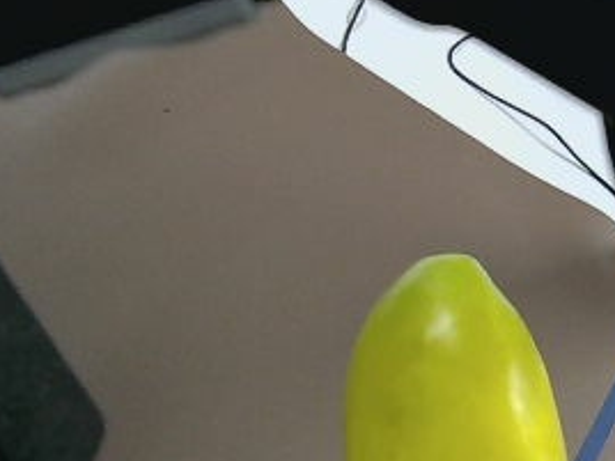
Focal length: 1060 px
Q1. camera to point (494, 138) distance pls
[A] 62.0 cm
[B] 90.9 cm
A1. [B] 90.9 cm

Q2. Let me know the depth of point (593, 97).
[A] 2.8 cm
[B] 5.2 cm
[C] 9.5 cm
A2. [C] 9.5 cm

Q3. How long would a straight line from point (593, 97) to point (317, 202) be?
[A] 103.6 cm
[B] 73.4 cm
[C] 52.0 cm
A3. [C] 52.0 cm

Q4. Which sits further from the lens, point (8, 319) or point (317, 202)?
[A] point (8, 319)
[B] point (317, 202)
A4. [B] point (317, 202)

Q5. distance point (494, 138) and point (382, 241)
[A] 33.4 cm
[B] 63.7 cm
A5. [A] 33.4 cm

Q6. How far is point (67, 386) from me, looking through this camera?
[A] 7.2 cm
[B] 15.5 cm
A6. [B] 15.5 cm

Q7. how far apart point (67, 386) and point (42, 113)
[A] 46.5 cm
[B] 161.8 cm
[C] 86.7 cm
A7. [A] 46.5 cm

